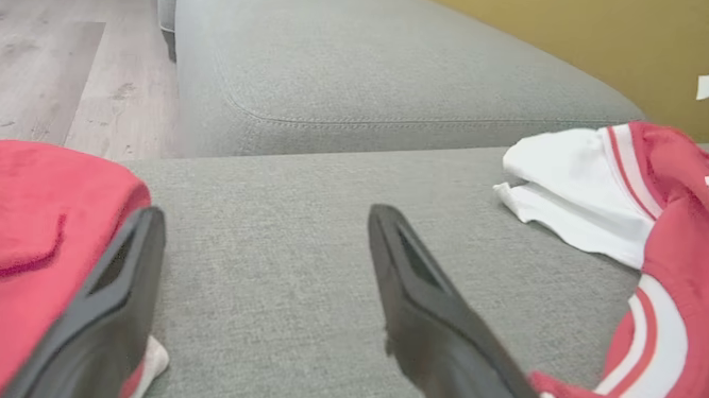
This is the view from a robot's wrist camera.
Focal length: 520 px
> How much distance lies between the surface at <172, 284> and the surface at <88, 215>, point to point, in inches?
1.8in
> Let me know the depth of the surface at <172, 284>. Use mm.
217mm
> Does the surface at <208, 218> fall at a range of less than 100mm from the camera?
no
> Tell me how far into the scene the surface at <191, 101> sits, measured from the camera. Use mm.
709mm
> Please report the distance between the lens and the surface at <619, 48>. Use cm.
79.8cm
